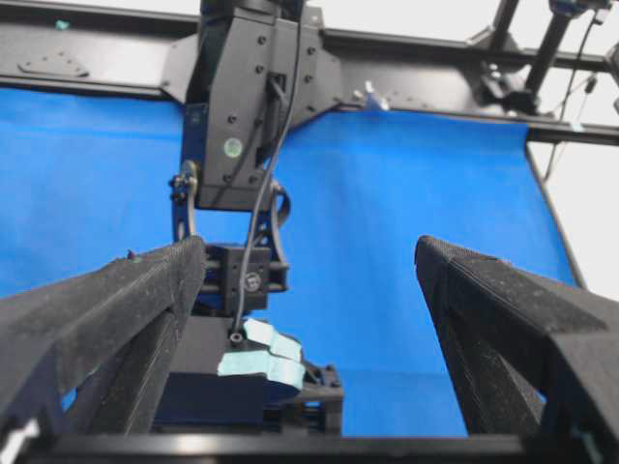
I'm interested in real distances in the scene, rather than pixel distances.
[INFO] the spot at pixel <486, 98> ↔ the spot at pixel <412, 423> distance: 464 mm.
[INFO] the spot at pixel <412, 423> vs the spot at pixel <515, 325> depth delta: 347 mm.
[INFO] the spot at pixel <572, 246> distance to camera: 594 mm.
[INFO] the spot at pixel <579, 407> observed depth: 85 mm.
